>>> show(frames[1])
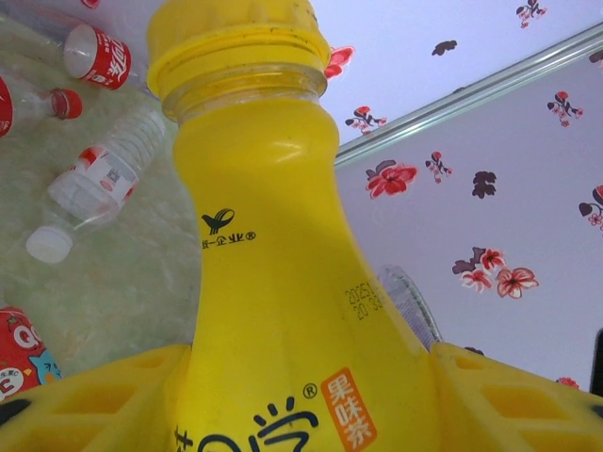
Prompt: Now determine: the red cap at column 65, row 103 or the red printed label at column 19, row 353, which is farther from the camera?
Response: The red cap, I'd say.

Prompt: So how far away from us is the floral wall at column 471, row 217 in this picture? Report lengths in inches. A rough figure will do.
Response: Depth: 29 in.

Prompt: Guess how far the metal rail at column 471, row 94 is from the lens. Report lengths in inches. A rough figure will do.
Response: Around 30 in.

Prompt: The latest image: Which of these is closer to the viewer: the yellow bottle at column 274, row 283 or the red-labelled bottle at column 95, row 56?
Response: The yellow bottle, by the look of it.

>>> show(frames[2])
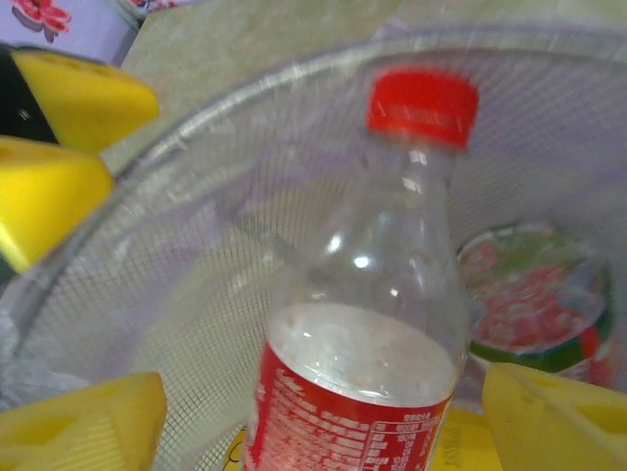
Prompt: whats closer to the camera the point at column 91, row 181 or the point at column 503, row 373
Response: The point at column 503, row 373 is the nearer one.

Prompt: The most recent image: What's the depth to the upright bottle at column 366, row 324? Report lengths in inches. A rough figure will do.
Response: Its depth is about 4 in.

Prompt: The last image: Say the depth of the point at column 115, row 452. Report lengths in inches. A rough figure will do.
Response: Around 3 in.

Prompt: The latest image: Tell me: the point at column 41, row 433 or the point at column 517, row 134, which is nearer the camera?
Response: Looks like the point at column 41, row 433.

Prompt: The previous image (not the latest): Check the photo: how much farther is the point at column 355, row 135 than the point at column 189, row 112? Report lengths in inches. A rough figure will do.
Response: About 30 in.

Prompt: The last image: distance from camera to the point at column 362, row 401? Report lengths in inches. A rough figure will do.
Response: 4 in from the camera.

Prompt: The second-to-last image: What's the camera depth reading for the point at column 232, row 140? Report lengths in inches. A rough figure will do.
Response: About 3 in from the camera.

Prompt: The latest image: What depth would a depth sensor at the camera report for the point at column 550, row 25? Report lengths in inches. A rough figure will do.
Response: Its depth is about 16 in.

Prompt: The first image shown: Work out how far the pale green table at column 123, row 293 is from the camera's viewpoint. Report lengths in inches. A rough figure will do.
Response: Roughly 16 in from the viewpoint.

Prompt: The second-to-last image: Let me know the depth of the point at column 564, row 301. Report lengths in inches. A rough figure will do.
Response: 25 in from the camera.

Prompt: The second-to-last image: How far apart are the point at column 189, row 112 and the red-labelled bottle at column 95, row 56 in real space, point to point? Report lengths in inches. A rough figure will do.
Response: Straight line: 17 in.

